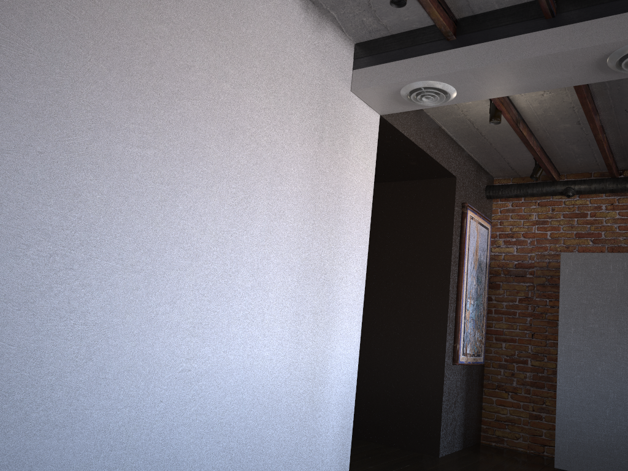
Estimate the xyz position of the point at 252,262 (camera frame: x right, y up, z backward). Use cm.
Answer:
(-29, -11, -259)

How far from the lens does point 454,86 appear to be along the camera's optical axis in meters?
3.15

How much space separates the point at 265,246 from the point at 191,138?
2.17 ft

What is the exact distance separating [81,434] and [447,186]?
3.85 metres

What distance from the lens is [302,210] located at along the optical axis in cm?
293

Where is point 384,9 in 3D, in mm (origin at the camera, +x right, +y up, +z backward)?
(389, 1273, -3016)

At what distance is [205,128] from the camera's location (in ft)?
7.70

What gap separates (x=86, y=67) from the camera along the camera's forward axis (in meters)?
1.88

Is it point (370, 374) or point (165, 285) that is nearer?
point (165, 285)

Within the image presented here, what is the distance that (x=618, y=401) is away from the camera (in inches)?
167

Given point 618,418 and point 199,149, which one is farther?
point 618,418

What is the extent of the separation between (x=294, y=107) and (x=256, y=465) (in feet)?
5.93

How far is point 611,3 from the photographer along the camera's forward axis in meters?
2.59

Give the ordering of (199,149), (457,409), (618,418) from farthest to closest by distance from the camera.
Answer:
(457,409)
(618,418)
(199,149)

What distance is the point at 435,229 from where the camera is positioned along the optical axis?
4.93 metres

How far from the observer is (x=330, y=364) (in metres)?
3.15

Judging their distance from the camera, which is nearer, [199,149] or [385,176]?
[199,149]

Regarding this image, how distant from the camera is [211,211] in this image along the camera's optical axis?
238 cm

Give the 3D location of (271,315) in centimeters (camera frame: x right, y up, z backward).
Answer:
(-21, -38, -271)

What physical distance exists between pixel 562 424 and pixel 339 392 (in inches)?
90.2

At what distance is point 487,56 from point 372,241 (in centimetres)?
260

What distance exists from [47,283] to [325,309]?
65.6 inches

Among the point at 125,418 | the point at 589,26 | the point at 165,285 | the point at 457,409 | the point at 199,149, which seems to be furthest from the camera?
the point at 457,409
